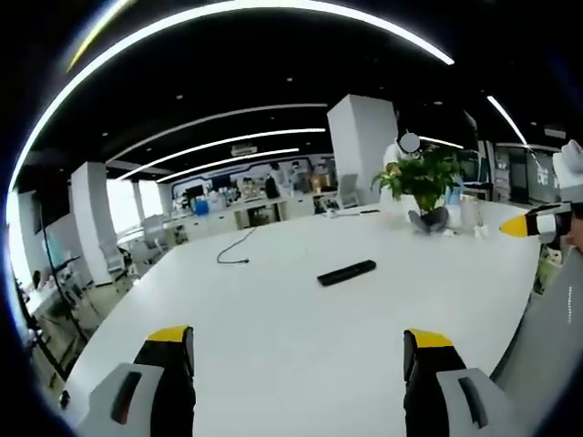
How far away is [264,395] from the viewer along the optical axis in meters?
0.172

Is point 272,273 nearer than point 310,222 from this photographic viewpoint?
Yes

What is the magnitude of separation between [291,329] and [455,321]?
0.909ft

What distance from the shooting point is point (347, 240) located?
0.680 m

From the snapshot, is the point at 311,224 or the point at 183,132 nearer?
the point at 311,224

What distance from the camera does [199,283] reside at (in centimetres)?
50.2

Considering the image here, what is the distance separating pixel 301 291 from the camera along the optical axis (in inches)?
16.02

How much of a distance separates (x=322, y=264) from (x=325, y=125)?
17.657ft

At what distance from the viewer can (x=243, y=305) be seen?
0.381 m

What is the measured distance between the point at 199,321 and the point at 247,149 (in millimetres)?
5824

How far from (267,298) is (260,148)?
5852 millimetres

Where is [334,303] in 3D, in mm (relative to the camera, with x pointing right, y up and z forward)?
(63, -132, 347)

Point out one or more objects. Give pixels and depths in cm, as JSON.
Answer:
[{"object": "white table", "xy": [273, 319], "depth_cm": 32.8}, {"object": "black remote control", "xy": [346, 272], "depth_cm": 43.3}]

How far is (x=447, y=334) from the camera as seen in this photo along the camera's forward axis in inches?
7.78

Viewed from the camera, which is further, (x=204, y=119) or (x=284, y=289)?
(x=204, y=119)

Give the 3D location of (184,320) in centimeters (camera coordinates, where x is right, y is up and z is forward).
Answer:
(-25.5, -18.6, 33.2)

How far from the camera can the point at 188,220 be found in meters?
2.617

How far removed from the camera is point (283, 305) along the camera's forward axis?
1.200 ft
